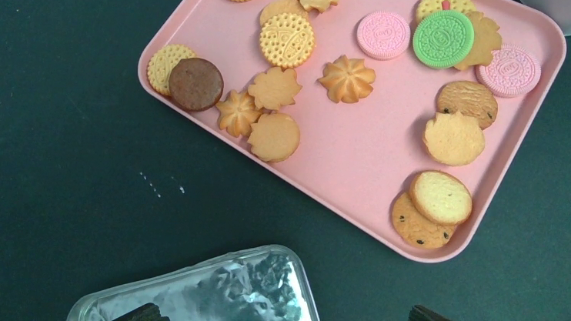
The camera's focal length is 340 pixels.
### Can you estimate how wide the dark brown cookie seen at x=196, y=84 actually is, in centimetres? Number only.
4.4

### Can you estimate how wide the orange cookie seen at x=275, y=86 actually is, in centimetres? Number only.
3.7

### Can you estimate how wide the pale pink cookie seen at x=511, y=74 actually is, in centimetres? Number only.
4.3

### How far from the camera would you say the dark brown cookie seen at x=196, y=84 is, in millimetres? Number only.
273

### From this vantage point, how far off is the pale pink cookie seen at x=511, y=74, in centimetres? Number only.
25.4

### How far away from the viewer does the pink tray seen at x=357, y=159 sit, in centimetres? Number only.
25.9

